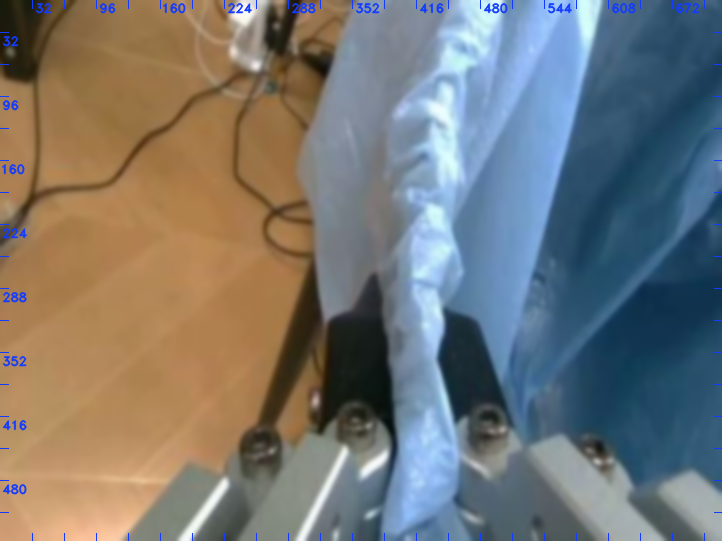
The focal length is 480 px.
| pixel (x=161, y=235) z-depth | 98.4 cm |
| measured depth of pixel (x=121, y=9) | 123.8 cm |
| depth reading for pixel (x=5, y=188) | 92.3 cm |
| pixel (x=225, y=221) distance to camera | 104.9 cm |
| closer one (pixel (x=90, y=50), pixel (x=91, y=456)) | pixel (x=91, y=456) |
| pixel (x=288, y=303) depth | 100.8 cm |
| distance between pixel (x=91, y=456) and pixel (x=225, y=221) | 44.5 cm |
